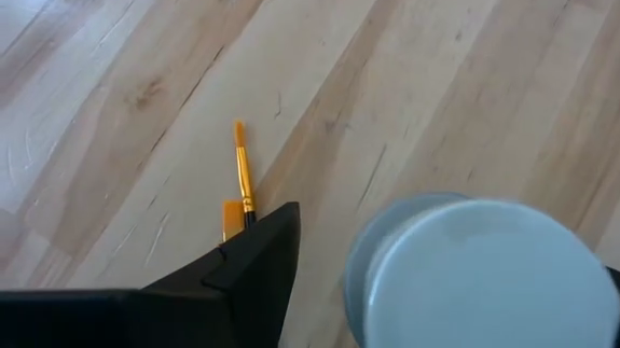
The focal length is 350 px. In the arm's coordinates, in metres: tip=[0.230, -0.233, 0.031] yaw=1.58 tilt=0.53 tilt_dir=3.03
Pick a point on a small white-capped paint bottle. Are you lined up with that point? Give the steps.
Small white-capped paint bottle: pixel (481, 273)
Spot straight below the gripper: (370, 218)
Gap right in the image ≈ 0.007 m
Gap up in the image ≈ -0.009 m
Image right, in the arm's axes = (cos(yaw), sin(yaw)) = (cos(1.58), sin(1.58)) = (-0.009, 1.000)
Image up, in the arm's axes = (-sin(yaw), cos(yaw)) = (-1.000, -0.009)
Move = gap right × image right + gap up × image up = 0.007 × (-0.009, 1.000) + (-0.009) × (-1.000, -0.009) = (0.009, 0.007) m
Target = tip + move = (0.230, -0.233) + (0.009, 0.007) = (0.239, -0.226) m
Distance to move = √(0.009² + 0.007²) = 0.011 m
Lined up (within 0.02 m)? 0.011 < 0.02, so yes
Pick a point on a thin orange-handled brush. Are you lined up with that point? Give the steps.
Thin orange-handled brush: pixel (242, 180)
Spot straight below the gripper: (370, 218)
Gap right in the image ≈ -0.050 m
Gap up in the image ≈ 0.014 m
Image right, in the arm's axes = (cos(yaw), sin(yaw)) = (cos(1.58), sin(1.58)) = (-0.009, 1.000)
Image up, in the arm's axes = (-sin(yaw), cos(yaw)) = (-1.000, -0.009)
Move = gap right × image right + gap up × image up = -0.050 × (-0.009, 1.000) + 0.014 × (-1.000, -0.009) = (-0.014, -0.050) m
Target = tip + move = (0.230, -0.233) + (-0.014, -0.050) = (0.216, -0.283) m
Distance to move = √((-0.014)² + (-0.050)²) = 0.052 m
Lined up (within 0.02 m)? 0.052 ≥ 0.02, so no
